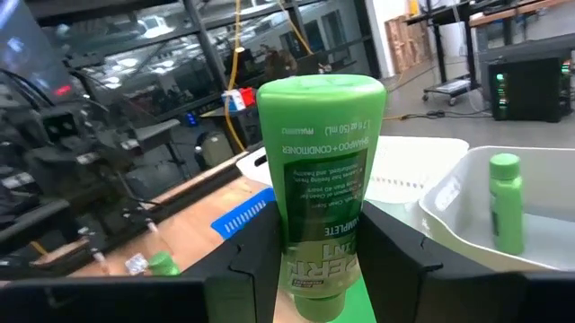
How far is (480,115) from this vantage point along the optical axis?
8.682ft

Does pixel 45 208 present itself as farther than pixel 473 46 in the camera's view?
No

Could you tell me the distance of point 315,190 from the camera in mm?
87

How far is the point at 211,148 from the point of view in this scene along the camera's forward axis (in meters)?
3.297

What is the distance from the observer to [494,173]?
0.867ft

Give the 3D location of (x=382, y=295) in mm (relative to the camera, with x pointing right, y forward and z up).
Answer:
(24, 78, -36)

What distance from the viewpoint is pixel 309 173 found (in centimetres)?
8.5

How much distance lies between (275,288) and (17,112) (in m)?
0.532

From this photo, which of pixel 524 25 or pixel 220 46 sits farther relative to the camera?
pixel 220 46

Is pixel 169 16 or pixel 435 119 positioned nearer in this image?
pixel 435 119

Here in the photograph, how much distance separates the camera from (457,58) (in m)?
3.333

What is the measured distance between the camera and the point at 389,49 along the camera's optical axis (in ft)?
15.652

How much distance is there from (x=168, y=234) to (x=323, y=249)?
554mm

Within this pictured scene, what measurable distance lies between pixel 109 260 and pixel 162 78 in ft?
10.387

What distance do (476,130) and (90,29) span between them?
3809 millimetres

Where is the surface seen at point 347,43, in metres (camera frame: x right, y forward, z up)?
(0.854, 4.588, 1.866)

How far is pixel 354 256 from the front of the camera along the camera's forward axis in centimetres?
10.1
